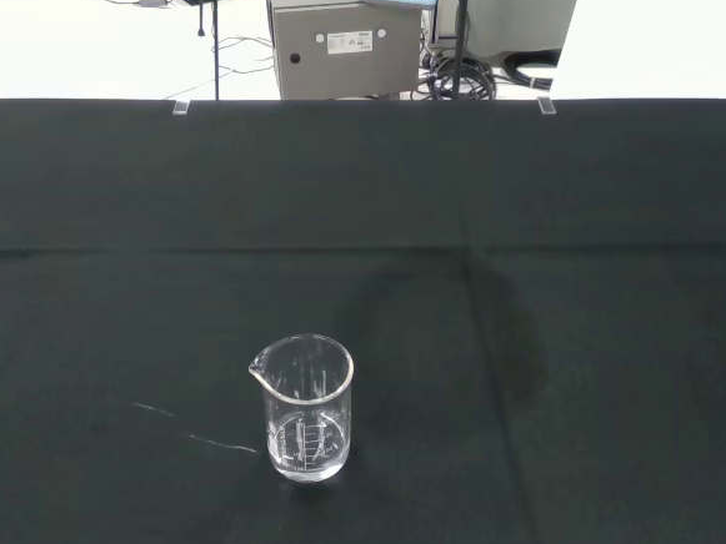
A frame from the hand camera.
How far does the camera sit from the spot at pixel column 243, row 528?
0.549 meters
What distance is the spot at pixel column 56, row 412 from the camera at?
0.626 meters
Let me check the distance from the spot at pixel column 56, row 412 to the spot at pixel column 283, row 389.
0.197 meters
Calculate the distance from the spot at pixel column 243, row 528 to the spot at pixel column 517, row 68.
2.644 meters
Say the depth of the spot at pixel column 156, row 231.
0.819 meters
